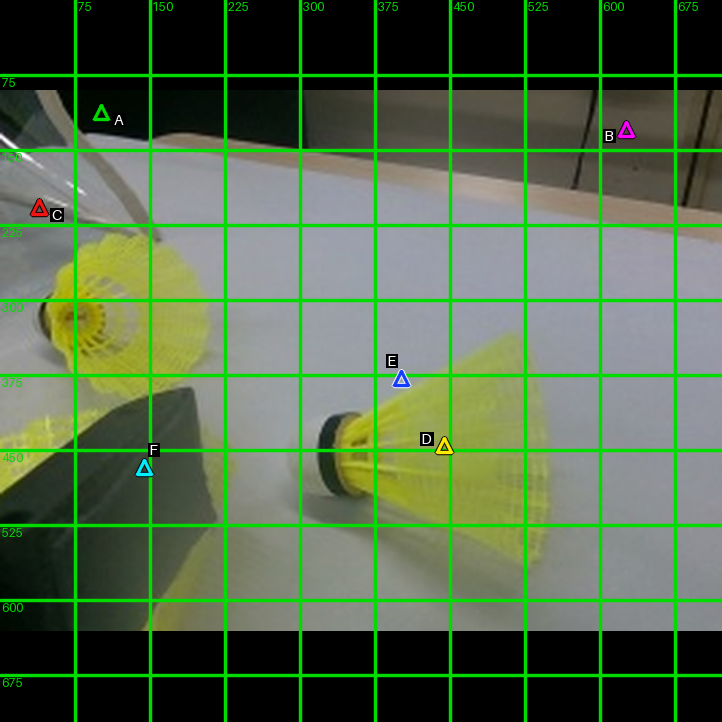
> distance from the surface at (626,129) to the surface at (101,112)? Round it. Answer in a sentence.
The actual distance between the surface at (626,129) and the surface at (101,112) is close to 1.02 m.
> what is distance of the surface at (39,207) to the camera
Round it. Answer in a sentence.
The surface at (39,207) appears at a camera distance of 0.45 m.
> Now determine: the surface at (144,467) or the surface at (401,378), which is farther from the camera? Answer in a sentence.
Of the surface at (144,467) and the surface at (401,378), the one sitting further away is the surface at (401,378).
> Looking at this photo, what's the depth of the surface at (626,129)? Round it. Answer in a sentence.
In camera coordinates, the surface at (626,129) has a depth of 1.22 m.
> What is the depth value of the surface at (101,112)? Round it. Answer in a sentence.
Measured from the camera, the surface at (101,112) is 0.98 m away.
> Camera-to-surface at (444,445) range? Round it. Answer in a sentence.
The surface at (444,445) appears at a camera distance of 0.15 m.
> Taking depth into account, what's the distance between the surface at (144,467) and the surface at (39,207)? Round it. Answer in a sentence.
The distance of the surface at (144,467) from the surface at (39,207) is about 0.44 m.
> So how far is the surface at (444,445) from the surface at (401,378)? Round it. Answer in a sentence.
Between the surface at (444,445) and the surface at (401,378), the distance is 0.10 m.
